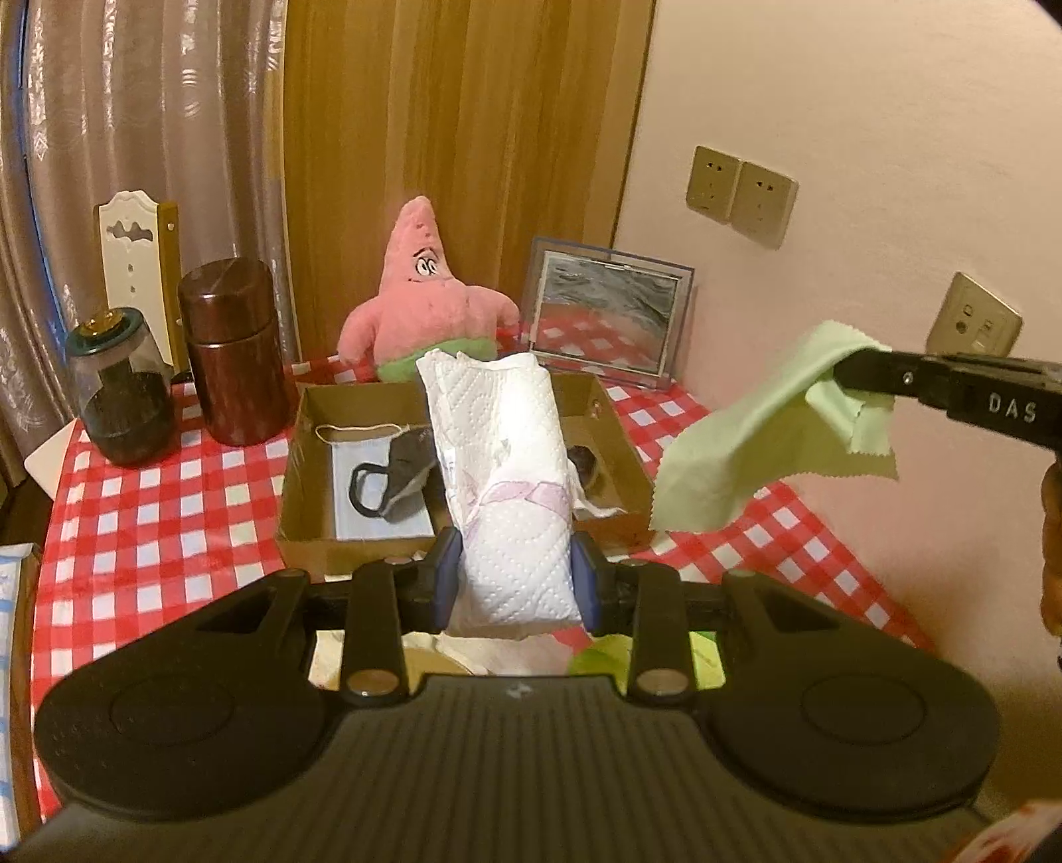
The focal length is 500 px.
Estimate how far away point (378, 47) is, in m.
0.438
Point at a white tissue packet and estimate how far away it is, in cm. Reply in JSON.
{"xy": [499, 445], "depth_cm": 17.4}
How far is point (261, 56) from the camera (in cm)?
90.4
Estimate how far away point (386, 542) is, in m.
0.366
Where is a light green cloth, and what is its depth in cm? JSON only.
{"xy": [798, 423], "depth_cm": 20.6}
